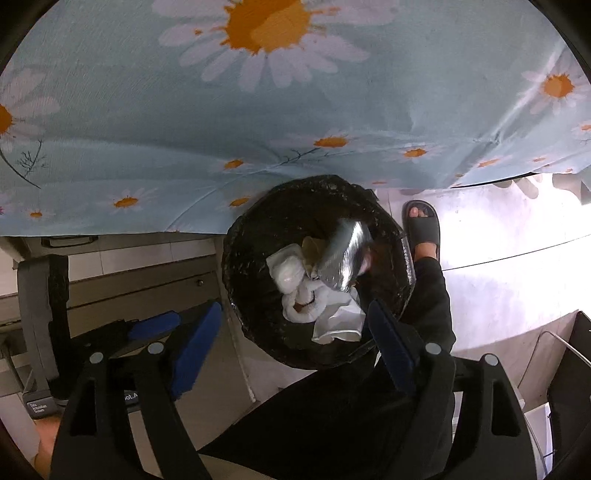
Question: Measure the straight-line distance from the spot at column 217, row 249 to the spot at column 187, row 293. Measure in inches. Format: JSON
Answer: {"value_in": 10.0}

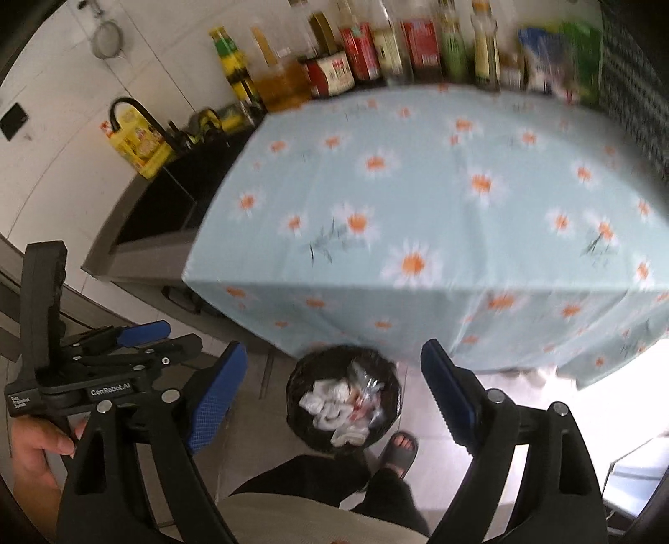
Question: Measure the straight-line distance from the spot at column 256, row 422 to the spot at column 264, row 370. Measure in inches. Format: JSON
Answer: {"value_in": 10.1}

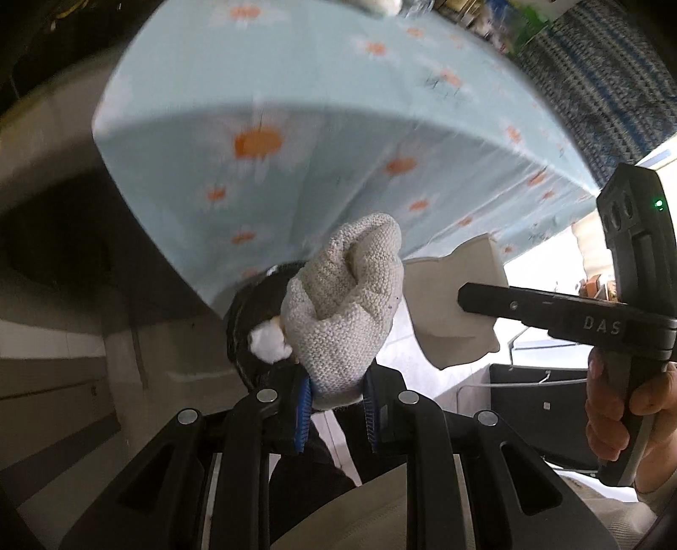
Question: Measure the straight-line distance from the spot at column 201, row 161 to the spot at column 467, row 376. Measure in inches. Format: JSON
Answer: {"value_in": 54.3}

